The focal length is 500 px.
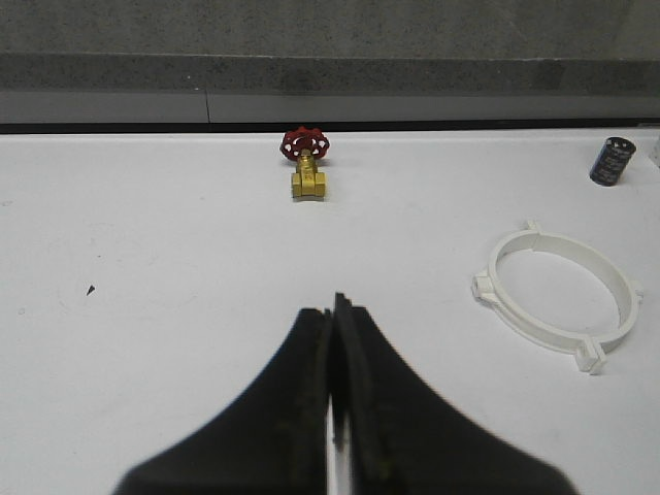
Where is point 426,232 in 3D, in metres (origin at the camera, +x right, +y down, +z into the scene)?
(0.093, 0.008, 0.493)

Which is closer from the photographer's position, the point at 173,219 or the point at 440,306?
the point at 440,306

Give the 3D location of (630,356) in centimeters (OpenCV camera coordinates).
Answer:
(23.6, 10.4, 40.2)

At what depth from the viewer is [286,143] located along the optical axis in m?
0.541

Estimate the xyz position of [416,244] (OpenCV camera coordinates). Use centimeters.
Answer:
(8.1, 1.9, 48.0)

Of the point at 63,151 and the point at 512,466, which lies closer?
the point at 512,466

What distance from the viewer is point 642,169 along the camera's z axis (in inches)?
22.95

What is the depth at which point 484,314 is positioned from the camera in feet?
1.395

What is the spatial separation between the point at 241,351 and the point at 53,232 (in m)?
0.220

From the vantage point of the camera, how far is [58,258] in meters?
0.444

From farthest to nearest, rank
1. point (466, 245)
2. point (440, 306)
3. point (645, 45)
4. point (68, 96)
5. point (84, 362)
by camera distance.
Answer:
point (645, 45) > point (68, 96) > point (466, 245) > point (440, 306) > point (84, 362)

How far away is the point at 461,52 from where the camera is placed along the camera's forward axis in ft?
1.832

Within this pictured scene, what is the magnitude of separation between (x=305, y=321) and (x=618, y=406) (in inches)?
13.76

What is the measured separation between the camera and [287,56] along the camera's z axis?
0.535 meters

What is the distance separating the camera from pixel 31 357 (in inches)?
14.72

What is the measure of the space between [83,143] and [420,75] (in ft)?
1.254

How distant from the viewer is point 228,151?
571 mm

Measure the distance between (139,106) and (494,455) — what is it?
576mm

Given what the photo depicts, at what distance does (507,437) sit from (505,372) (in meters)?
0.051

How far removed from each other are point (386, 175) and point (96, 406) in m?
0.350

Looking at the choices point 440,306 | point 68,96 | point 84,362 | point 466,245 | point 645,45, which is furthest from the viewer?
point 645,45

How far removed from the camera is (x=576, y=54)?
0.571m

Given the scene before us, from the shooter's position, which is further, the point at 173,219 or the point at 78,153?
the point at 78,153
